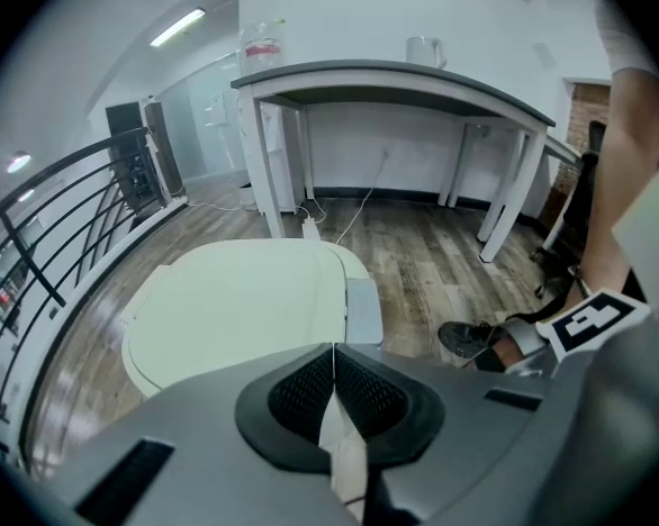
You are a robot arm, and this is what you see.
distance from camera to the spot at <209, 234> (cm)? The depth is 103.9 centimetres.
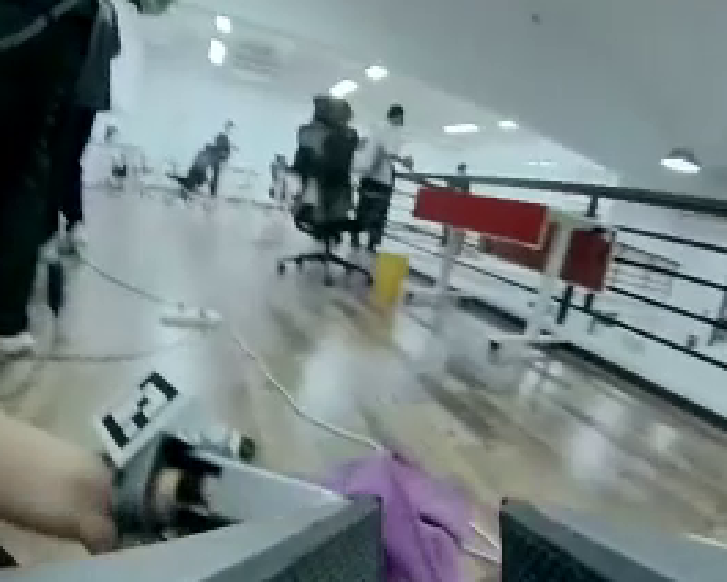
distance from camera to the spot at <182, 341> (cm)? The depth is 142.6 centimetres.
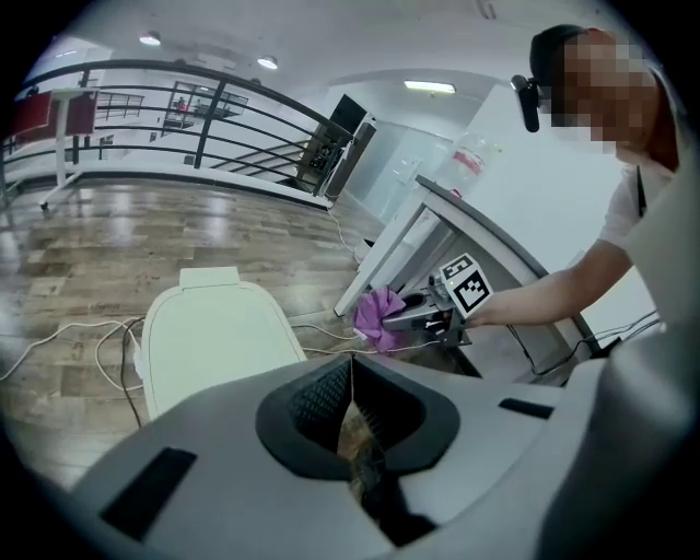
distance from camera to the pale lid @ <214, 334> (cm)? The depth is 17.2 centimetres.
